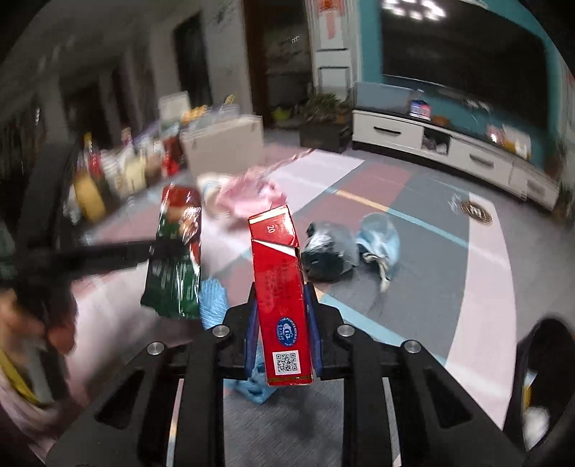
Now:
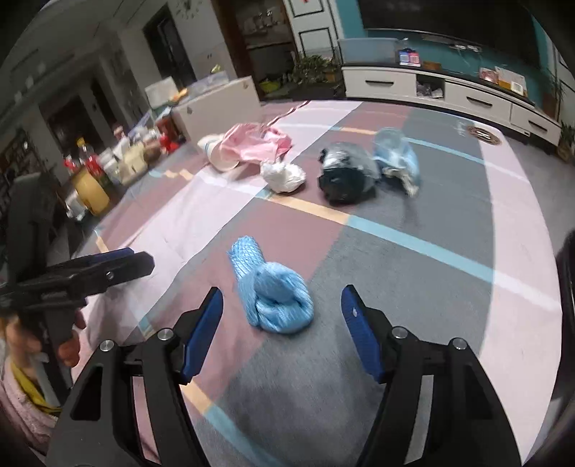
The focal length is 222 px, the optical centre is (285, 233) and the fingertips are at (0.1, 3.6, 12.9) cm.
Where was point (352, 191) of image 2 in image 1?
[329, 273]
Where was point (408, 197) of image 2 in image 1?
[381, 285]
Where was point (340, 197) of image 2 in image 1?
[318, 276]
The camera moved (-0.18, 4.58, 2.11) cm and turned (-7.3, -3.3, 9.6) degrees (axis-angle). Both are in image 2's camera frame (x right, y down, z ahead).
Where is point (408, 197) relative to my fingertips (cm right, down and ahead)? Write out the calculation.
Same point in image 1: (381, 285)
Lens distortion: too large to triangulate
Depth ≈ 21.3 cm
Right of the camera ≈ 13.5 cm
Down from the camera ≈ -4.0 cm
Offset = (right, down, depth) − fingertips = (13.5, -4.0, 21.3) − (0.1, 3.6, 12.9) = (13.4, -7.6, 8.4) cm
Between the fingers? no
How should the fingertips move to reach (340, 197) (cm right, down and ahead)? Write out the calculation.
Same point in image 1: (318, 276)
Lens distortion: small
Without the rotation = (318, 276) rotated by (7.3, 3.3, -9.6) degrees = (335, 241)
Disparity in y = 241 − 197 = 44 px
Pixels from centre = 241 − 233 = 8 px
Depth = (focal length × move down − pixels from centre × move ahead) / disparity = (222 × 4.58 − 8 × 2.11) / 44 = (1016.76 − 16.88) / 44 = 999.88 / 44 = 22.7 cm
Right of the camera ≈ 5.9 cm
Down from the camera ≈ -3.9 cm
Offset = (right, down, depth) − fingertips = (5.9, -3.9, 22.7) − (0.1, 3.6, 12.9) = (5.8, -7.5, 9.8) cm
Between the fingers? no
